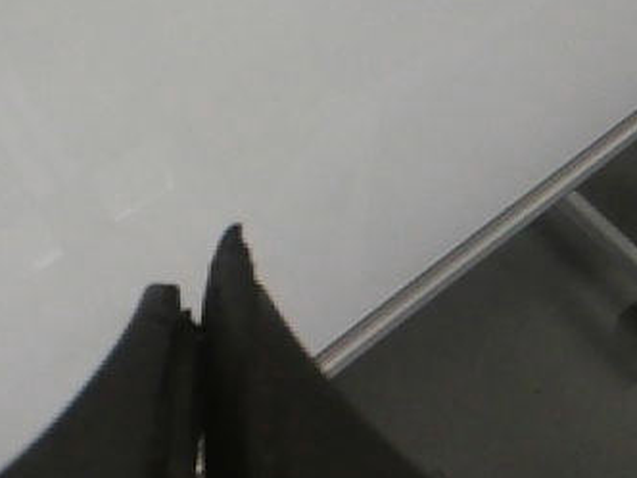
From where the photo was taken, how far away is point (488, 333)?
1.26 m

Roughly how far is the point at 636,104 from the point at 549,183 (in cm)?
7.2

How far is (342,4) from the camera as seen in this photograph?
38.2 centimetres

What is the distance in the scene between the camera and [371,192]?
17.24 inches

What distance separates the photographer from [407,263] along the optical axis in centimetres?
47.5

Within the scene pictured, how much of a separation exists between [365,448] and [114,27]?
266 mm

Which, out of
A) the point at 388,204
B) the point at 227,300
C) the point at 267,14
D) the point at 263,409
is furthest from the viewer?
the point at 388,204

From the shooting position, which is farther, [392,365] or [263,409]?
[392,365]

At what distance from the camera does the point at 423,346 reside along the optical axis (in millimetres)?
1237

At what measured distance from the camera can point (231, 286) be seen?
0.12 meters

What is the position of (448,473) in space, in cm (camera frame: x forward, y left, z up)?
(117.5, -14.9, -27.2)

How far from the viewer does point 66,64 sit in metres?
0.32

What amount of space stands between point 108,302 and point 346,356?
13.9 centimetres

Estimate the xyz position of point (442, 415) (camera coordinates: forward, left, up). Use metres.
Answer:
(1.204, -0.147, -0.211)

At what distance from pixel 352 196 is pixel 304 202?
2.7 centimetres

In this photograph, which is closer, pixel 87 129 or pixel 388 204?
pixel 87 129

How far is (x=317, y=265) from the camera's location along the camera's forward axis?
17.14 inches

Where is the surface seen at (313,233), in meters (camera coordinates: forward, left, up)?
(0.426, 0.002, 0.003)

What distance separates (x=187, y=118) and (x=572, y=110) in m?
0.24

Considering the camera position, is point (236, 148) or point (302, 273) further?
point (302, 273)

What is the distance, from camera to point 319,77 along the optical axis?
0.39 metres

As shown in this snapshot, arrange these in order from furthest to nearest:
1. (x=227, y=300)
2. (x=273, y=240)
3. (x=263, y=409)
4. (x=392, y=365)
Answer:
(x=392, y=365) > (x=273, y=240) > (x=227, y=300) > (x=263, y=409)

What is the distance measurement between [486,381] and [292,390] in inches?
45.90
